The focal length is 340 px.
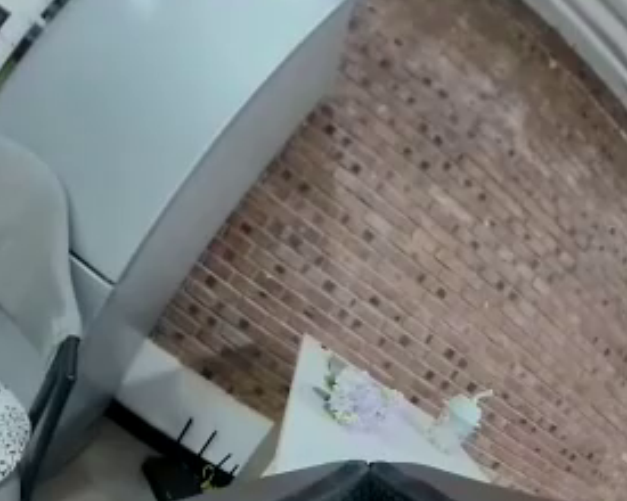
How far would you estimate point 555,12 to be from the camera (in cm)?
125.3

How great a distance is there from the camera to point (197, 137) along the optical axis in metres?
0.648

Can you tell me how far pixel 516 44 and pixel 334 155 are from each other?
1.026 meters

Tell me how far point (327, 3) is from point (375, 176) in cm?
69.9

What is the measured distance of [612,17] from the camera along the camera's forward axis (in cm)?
104.0

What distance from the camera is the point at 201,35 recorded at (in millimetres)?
646

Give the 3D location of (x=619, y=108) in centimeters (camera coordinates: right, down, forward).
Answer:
(152.7, -79.8, 133.1)

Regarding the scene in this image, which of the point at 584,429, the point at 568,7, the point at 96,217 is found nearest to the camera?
the point at 96,217

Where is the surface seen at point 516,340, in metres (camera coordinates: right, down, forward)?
(0.870, 0.377, 1.287)

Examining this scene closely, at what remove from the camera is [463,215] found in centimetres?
129.1

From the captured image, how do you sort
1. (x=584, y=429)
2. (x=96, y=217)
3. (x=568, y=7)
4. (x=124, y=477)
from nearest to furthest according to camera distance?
(x=96, y=217)
(x=124, y=477)
(x=568, y=7)
(x=584, y=429)

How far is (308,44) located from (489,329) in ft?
3.985

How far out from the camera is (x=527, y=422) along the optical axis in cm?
128.0

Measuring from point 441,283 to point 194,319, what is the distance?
95.1cm

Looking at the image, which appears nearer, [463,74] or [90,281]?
[90,281]

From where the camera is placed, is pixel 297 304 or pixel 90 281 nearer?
pixel 90 281

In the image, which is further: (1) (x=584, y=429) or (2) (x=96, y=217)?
(1) (x=584, y=429)

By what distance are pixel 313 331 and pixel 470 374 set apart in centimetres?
69.1

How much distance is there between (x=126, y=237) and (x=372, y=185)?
2.923 ft

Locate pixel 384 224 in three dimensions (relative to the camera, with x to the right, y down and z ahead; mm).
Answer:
(264, -102, 1281)

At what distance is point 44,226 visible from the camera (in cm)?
57.7

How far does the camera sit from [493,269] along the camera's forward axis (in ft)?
4.233

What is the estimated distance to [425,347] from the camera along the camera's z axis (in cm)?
127.5
